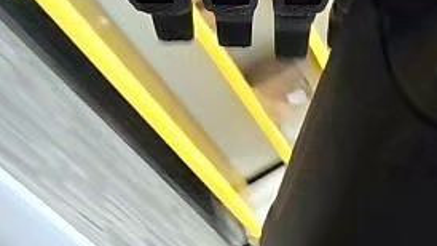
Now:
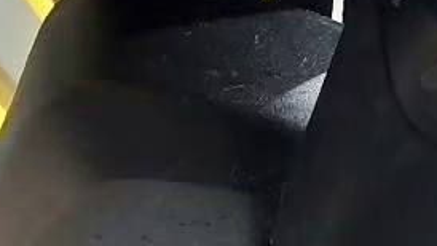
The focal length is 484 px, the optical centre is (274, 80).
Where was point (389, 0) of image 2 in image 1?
on the gripper
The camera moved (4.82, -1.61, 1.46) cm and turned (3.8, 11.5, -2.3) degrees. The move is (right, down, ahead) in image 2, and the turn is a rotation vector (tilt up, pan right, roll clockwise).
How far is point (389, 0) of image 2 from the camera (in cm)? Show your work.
Match in image 1: it moves with the camera, so can't triangulate
Estimated depth ≈ 6.7 cm
